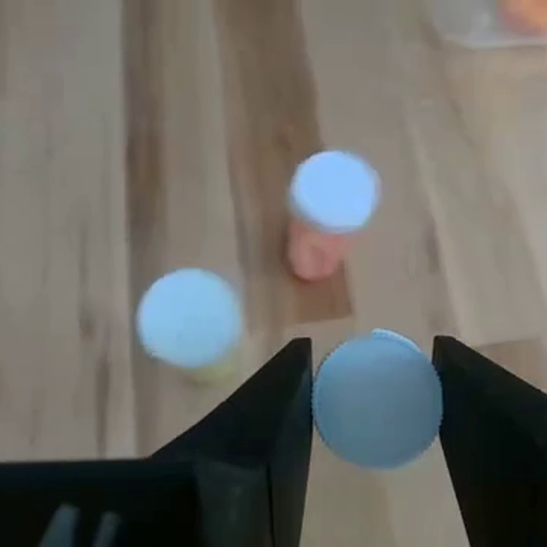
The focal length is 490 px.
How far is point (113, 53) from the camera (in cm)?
22.2
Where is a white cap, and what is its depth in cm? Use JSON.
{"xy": [379, 398], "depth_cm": 9.4}
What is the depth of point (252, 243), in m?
0.203
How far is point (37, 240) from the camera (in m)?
0.190
